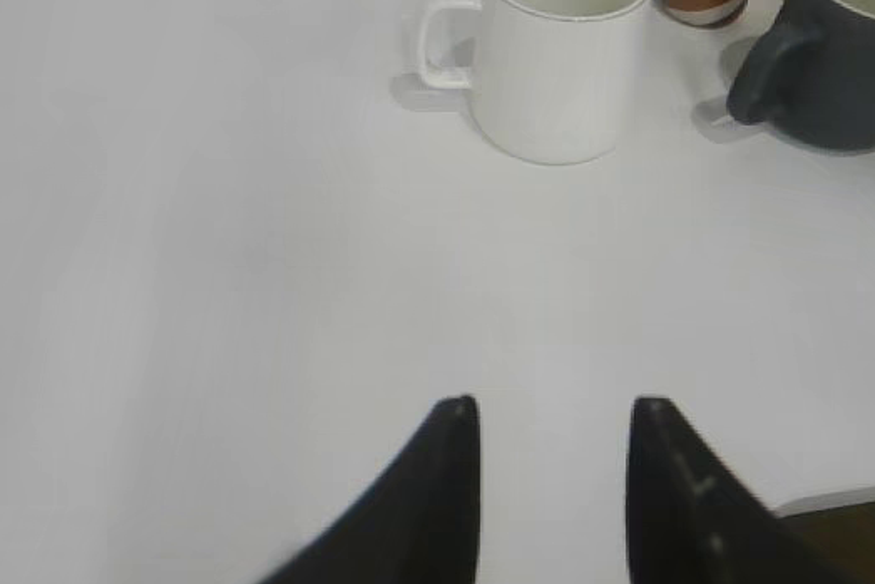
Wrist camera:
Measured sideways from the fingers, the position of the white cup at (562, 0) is 0.009 metres to the right.
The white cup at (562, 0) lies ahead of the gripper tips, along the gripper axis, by 0.355 metres.
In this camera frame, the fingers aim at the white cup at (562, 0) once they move up.
